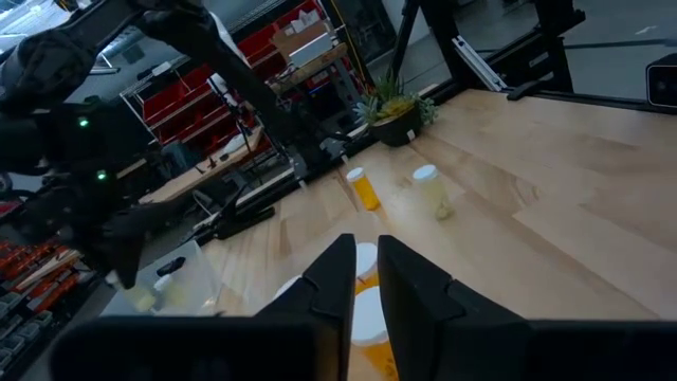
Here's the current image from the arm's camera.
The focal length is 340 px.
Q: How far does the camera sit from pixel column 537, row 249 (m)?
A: Looks like 0.294m.
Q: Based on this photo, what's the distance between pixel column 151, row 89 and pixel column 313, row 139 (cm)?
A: About 354.7cm apart.
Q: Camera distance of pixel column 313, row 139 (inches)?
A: Pixel column 313, row 139 sits about 29.2in away.
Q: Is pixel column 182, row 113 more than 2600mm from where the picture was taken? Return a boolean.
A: true
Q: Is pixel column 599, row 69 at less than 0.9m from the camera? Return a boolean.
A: false
